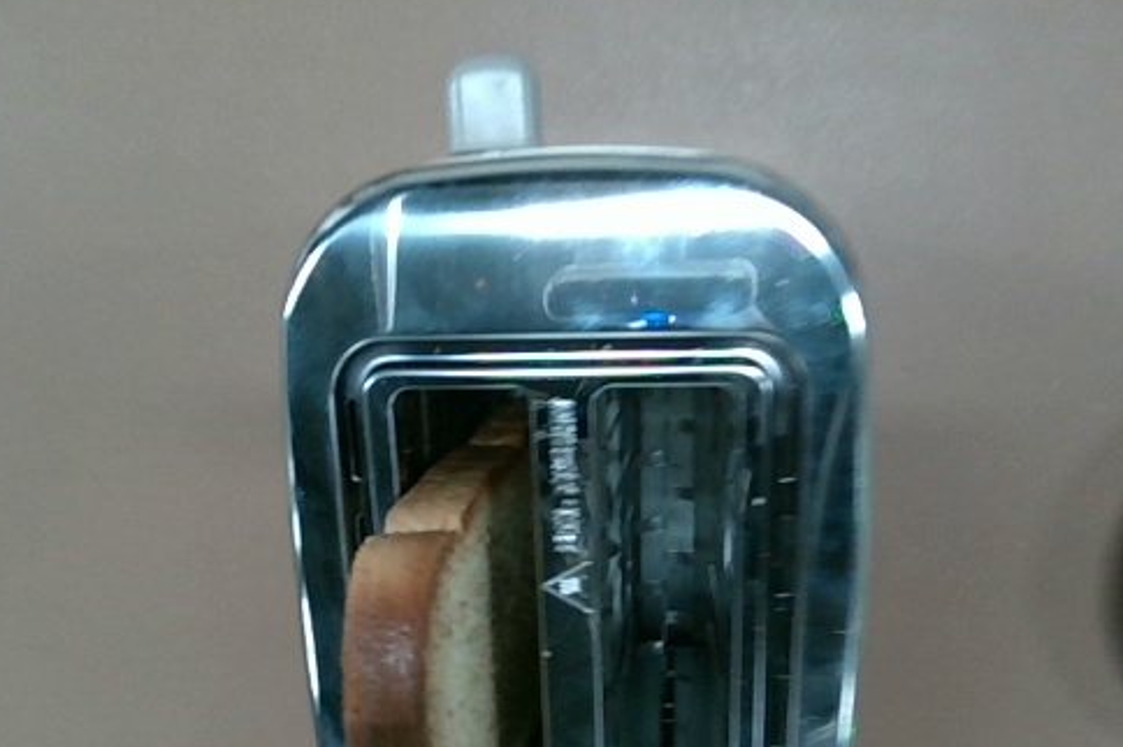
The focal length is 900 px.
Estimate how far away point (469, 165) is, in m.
0.21
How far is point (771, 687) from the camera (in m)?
0.24
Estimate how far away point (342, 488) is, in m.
0.24
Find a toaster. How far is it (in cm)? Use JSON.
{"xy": [655, 300], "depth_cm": 21.3}
